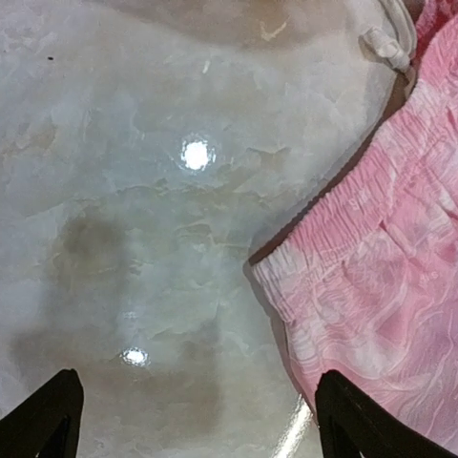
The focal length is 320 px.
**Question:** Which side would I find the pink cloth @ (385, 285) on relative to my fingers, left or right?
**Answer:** right

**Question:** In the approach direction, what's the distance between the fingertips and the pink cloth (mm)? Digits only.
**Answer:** 93

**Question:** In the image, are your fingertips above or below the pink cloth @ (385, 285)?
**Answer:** below

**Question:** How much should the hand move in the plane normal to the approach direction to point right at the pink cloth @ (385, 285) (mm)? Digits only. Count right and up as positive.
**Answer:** (124, -30)

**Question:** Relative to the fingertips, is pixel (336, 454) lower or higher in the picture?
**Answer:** lower

